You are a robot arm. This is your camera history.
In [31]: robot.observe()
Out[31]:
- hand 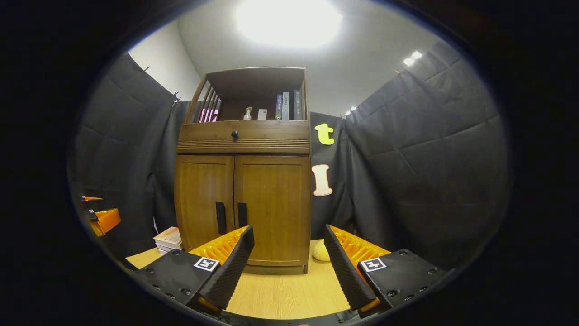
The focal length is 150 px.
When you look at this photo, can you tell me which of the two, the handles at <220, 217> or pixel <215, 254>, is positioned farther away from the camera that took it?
the handles at <220, 217>
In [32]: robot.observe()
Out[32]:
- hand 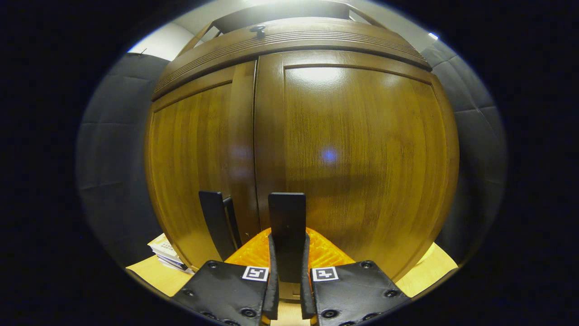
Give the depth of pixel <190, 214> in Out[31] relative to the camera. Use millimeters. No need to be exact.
476 mm
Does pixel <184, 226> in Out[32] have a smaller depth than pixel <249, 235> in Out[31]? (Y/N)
N
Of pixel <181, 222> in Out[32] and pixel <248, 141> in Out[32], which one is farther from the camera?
pixel <181, 222> in Out[32]
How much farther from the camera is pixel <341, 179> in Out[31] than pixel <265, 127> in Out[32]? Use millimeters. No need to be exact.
1144 mm
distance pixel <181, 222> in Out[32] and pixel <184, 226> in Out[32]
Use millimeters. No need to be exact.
9 mm
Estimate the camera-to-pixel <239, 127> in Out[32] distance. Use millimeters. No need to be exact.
132 mm
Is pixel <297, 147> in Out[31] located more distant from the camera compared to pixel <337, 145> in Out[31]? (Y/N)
N
